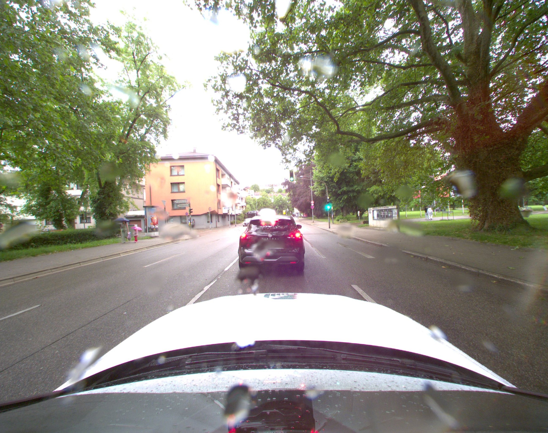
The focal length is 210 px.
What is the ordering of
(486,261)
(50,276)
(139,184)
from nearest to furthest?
(486,261)
(50,276)
(139,184)

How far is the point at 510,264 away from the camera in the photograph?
5.19 meters

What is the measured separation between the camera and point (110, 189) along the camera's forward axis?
55.5ft

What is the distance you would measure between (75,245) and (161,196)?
75.4ft

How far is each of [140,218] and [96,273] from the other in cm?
3208

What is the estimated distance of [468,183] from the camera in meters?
9.25

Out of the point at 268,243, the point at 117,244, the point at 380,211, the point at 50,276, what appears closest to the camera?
the point at 268,243

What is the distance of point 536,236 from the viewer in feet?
24.9

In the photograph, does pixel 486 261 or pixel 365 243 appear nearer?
pixel 486 261

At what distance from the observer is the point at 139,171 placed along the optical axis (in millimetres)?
16236

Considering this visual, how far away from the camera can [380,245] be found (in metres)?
10.0

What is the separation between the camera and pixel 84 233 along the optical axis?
1527 centimetres

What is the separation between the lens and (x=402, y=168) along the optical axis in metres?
16.8

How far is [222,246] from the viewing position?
37.4 ft

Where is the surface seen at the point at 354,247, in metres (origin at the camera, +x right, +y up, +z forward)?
(3.66, -1.51, 9.73)

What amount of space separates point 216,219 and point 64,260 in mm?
27259

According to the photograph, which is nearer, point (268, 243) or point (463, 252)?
point (268, 243)

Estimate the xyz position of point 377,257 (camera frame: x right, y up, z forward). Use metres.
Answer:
(3.58, -1.50, 7.39)

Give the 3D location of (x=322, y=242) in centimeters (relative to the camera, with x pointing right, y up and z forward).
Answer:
(257, -157, 1187)

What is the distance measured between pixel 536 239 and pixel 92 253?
18305 mm

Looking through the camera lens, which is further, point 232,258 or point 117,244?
point 117,244

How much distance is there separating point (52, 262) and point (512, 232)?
18.7 m

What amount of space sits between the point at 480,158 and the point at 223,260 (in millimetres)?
11553
